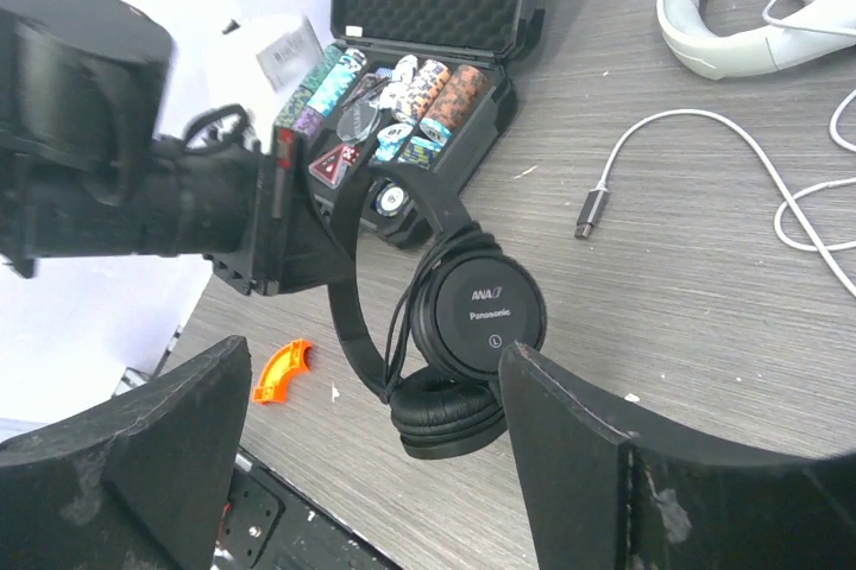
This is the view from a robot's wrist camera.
Passing an item from the spot of the white padded headset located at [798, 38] to the spot of the USB plug, which image direction does it move: right or left?
=> Left
Does nudging the white padded headset on its left side, as the camera sees it, move it closer or farther, relative to the black headphones?
=> Farther
Which direction in the camera image, left or right, would you advise sending the gripper so it ends up farther from the black headphones?
=> Left
With equal real widths, which would appear narrower in the image: the USB plug or the black headphones?
=> The USB plug
In a depth map from this camera where larger values mean farther, would the USB plug have a smaller value than the black headphones?
=> No
